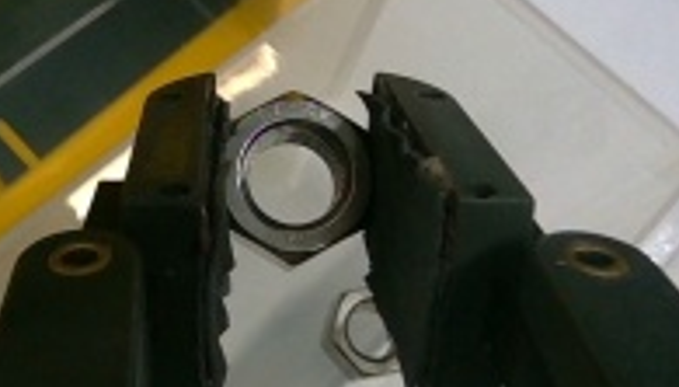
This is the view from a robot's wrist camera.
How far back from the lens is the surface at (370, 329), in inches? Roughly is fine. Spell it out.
Eight inches.

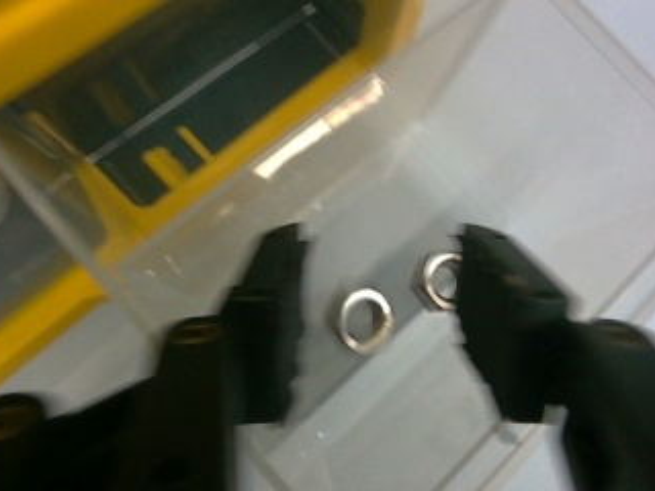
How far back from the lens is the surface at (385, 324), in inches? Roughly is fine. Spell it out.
Seven inches.

